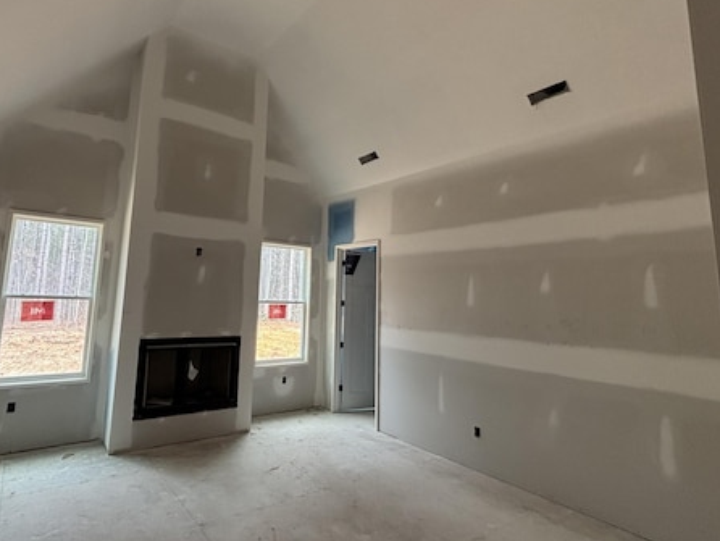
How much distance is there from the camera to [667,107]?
3.18m

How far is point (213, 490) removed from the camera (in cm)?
345

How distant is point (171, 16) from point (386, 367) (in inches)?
178

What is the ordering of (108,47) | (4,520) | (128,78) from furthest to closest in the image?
(128,78) > (108,47) > (4,520)

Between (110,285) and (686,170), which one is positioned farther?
(110,285)

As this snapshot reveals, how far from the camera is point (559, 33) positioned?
10.3 ft

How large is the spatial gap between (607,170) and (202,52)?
4293mm

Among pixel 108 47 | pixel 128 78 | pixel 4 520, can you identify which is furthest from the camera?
pixel 128 78

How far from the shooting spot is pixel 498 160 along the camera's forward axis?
4.19 meters

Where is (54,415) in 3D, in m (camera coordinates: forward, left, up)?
(4.11, 3.04, -1.42)

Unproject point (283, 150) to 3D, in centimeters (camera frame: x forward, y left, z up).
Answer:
(587, 111, 171)

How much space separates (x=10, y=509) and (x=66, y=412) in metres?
1.37

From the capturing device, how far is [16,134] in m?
3.87

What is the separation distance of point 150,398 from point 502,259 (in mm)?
3790

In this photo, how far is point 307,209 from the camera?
612 cm

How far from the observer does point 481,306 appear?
425cm

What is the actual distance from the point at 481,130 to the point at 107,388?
14.8 ft

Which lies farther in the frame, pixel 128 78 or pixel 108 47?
pixel 128 78

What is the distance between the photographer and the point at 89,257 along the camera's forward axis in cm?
440

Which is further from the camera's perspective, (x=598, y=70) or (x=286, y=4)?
(x=286, y=4)

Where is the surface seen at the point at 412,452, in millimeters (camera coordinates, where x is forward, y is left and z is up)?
(4600, -500, -1821)

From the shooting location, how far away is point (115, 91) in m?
4.47

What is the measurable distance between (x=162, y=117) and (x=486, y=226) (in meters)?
3.56
